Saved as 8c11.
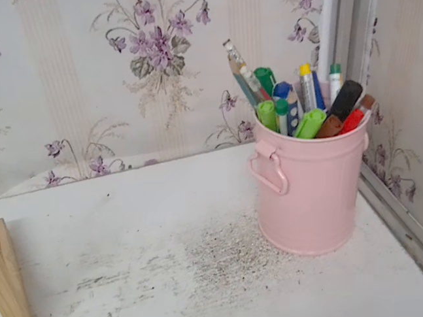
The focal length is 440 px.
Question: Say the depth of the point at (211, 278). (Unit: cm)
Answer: 37.5

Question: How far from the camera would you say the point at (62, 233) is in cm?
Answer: 44.0

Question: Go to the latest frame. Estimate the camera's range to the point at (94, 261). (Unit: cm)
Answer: 40.5

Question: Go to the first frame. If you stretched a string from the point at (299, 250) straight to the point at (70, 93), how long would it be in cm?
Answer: 29.9

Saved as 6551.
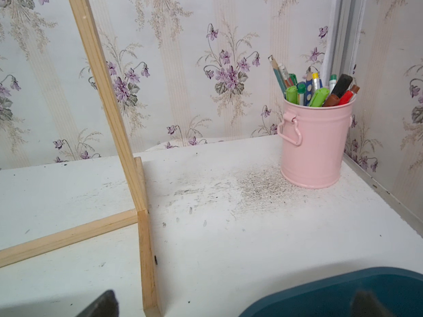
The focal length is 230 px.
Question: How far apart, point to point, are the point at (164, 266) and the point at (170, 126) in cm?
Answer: 31.8

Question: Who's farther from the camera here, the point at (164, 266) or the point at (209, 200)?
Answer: point at (209, 200)

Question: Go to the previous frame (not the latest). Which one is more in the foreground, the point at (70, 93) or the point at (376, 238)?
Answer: point at (376, 238)

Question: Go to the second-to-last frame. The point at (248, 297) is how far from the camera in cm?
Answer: 35.5

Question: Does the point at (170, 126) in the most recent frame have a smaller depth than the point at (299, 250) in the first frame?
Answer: No.

